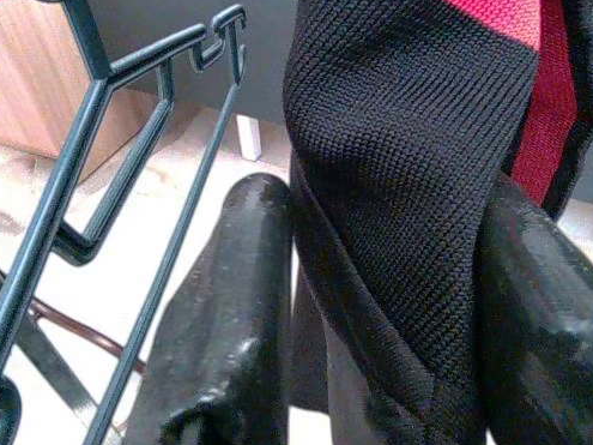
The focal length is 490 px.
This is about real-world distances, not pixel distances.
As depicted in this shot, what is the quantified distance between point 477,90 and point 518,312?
0.105 feet

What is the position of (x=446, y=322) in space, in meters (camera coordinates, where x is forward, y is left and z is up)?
(0.068, -0.021, -0.014)

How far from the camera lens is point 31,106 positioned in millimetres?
1035

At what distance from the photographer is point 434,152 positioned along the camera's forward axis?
0.068 metres

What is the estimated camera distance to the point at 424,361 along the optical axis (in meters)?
0.071

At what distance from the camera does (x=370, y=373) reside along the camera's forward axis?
0.077 metres

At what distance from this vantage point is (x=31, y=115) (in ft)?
3.490

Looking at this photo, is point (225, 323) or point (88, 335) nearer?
point (225, 323)

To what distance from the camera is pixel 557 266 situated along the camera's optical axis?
6.1 centimetres

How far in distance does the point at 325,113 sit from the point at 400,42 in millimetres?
15

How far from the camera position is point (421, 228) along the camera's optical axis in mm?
69

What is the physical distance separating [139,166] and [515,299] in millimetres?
142

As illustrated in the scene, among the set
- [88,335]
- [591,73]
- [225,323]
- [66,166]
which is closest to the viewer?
[225,323]

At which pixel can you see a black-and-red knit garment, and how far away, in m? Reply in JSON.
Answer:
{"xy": [435, 89], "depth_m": 0.071}

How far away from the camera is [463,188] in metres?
0.068

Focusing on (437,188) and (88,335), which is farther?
(88,335)

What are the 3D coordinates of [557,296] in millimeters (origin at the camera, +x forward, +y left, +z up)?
(59, -32, -9)

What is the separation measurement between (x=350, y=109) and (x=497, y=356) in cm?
4.0
